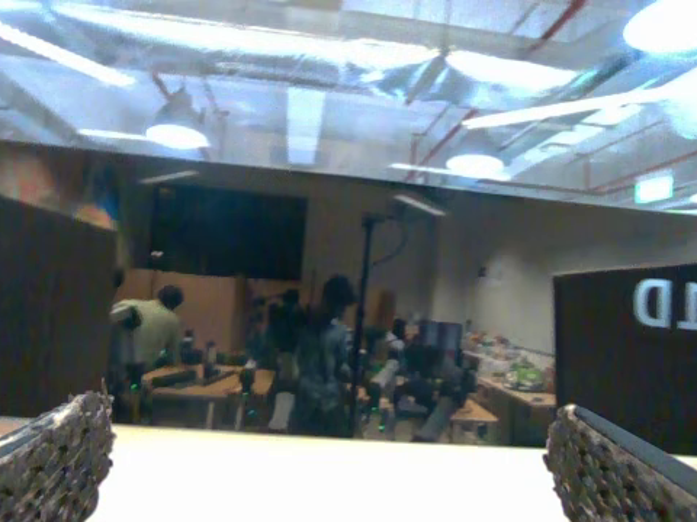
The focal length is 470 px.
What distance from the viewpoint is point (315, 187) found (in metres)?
0.879

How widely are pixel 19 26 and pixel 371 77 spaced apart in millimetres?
732

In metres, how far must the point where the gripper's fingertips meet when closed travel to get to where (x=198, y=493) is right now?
0.599

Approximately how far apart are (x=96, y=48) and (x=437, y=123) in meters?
0.762

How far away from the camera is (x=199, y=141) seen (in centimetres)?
96.2

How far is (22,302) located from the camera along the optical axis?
2.511 feet

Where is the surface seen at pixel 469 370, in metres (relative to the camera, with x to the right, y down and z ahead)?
(0.215, 0.195, 0.842)

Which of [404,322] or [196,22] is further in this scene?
[196,22]

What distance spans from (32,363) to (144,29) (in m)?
0.720

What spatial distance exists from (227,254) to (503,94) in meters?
0.812

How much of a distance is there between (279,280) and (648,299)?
0.656 meters

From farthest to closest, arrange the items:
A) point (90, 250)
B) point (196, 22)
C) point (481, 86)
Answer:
1. point (481, 86)
2. point (196, 22)
3. point (90, 250)

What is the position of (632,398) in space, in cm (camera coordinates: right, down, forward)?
(49.4, 23.9, 82.4)

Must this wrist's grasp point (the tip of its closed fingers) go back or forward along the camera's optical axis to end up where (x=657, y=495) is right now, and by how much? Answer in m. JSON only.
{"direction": "back", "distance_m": 0.027}

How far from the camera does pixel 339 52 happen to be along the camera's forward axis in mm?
1132

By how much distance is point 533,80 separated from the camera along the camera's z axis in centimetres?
119.4

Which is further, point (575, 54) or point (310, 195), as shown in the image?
point (575, 54)

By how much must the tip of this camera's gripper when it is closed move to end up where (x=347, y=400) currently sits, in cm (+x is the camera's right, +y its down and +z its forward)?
(0.1, 20.9, 72.3)

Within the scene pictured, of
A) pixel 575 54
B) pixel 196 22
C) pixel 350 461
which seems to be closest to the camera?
pixel 350 461

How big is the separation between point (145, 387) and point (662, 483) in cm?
83.6

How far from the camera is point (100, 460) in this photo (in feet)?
0.300

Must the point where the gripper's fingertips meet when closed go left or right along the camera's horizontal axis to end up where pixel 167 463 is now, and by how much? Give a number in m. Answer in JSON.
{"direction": "left", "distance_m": 0.256}

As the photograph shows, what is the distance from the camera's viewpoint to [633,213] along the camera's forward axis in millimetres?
905

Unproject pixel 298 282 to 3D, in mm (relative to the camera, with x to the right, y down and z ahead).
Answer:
(-90, 38, 846)

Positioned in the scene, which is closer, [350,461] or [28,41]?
[350,461]

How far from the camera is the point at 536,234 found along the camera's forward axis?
0.894m

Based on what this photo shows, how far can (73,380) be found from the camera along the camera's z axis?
0.767 meters
